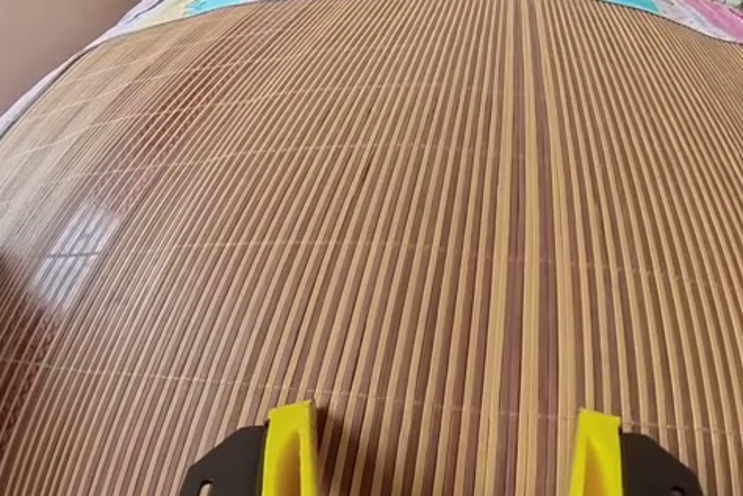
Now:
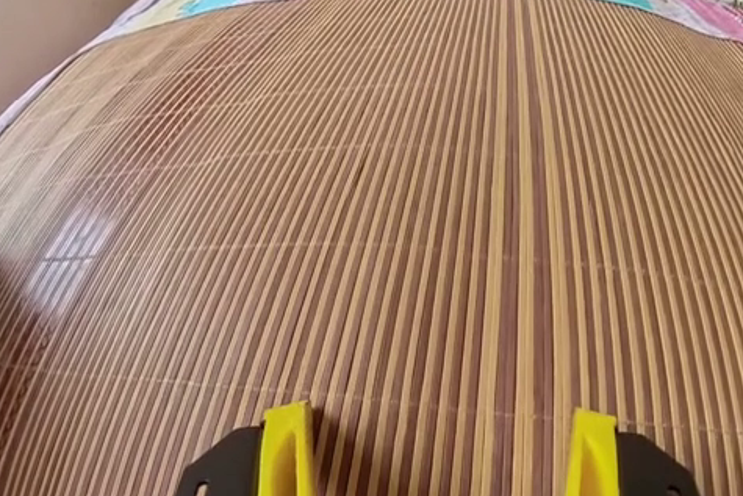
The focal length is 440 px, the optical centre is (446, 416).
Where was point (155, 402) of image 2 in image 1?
[160, 399]
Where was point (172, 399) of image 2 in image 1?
[177, 396]
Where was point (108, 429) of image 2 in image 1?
[112, 425]
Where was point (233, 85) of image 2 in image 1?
[240, 83]
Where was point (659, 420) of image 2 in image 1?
[663, 421]
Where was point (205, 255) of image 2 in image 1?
[211, 253]
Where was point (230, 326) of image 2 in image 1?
[236, 323]
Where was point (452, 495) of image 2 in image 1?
[456, 495]
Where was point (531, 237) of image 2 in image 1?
[536, 237]
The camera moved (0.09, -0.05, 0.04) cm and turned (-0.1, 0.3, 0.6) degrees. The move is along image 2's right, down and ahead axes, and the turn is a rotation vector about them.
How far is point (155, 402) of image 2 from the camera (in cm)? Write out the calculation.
In image 1: (160, 399)
Lens distortion: too large to triangulate
Depth by eye ≈ 19.5 cm
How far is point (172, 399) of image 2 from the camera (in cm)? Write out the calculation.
In image 1: (177, 396)
Lens distortion: too large to triangulate
Depth by eye ≈ 19.6 cm
